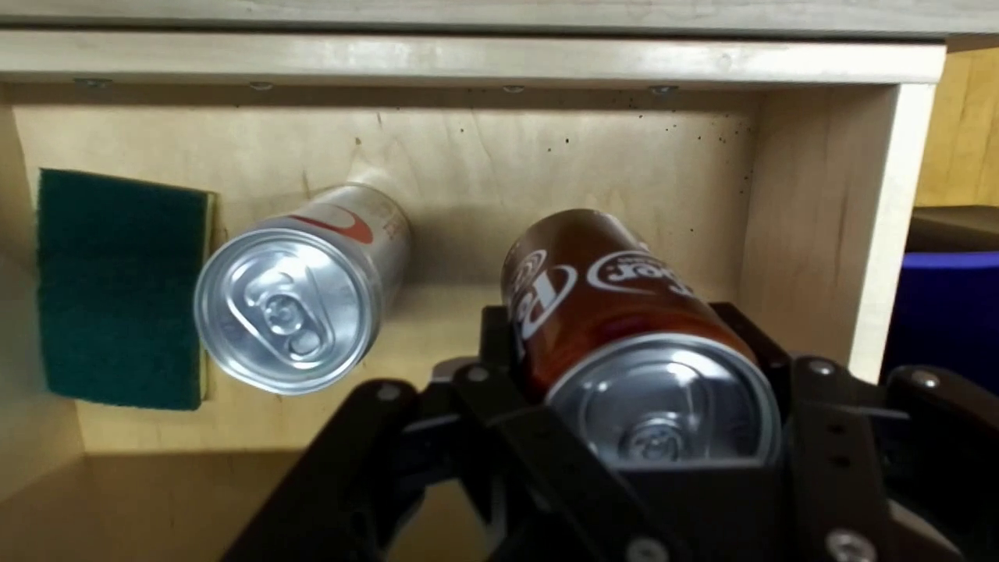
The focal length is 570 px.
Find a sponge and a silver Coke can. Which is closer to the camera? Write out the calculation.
Sponge: pixel (121, 289), depth ≈ 27.3 cm
Silver Coke can: pixel (304, 289), depth ≈ 17.8 cm
Compare the depths: 17.8 < 27.3
Closer to the camera: silver Coke can
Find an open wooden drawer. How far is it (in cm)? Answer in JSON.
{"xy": [468, 58], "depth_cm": 17.3}
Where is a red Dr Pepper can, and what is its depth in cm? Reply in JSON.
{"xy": [632, 328], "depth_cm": 12.2}
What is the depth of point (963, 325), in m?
0.592
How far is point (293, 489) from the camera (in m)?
0.090
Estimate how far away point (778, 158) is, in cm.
25.7
